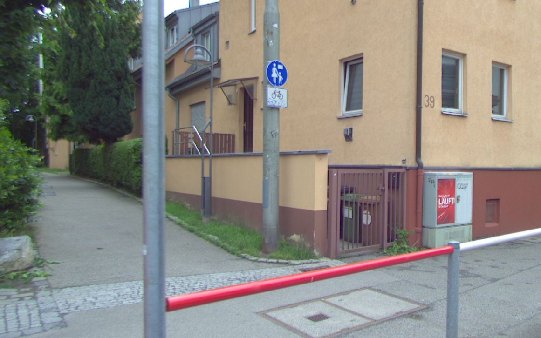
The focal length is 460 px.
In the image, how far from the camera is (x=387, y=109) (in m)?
8.95

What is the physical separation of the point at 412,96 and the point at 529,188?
14.4ft

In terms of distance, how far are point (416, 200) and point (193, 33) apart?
7520mm

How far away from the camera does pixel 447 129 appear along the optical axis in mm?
8891

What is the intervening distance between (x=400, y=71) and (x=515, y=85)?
3.50 meters

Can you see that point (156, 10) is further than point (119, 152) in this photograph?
No

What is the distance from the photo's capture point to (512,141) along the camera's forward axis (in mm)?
10089

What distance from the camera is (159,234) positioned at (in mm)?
8780

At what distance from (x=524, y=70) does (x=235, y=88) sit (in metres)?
8.19

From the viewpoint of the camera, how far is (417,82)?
27.7 feet

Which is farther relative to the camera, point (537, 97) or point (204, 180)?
point (537, 97)

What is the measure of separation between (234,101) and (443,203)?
8.02m

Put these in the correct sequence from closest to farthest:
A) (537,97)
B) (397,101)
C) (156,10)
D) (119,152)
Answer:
(156,10)
(397,101)
(537,97)
(119,152)

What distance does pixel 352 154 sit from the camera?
9819 millimetres

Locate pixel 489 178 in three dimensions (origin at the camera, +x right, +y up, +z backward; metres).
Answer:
(4.76, -0.20, -9.61)

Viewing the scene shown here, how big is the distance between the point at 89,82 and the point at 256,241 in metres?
10.5

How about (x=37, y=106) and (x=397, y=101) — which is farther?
(x=37, y=106)

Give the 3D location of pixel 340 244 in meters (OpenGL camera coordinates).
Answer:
(1.34, -1.37, -8.64)

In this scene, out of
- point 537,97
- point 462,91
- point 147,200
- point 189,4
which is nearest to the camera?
point 189,4

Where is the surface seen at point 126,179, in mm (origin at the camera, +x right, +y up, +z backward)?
(-4328, -293, -14564)

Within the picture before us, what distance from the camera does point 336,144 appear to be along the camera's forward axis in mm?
10279

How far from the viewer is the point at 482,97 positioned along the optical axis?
949 centimetres

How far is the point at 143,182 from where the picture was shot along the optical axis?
520 inches
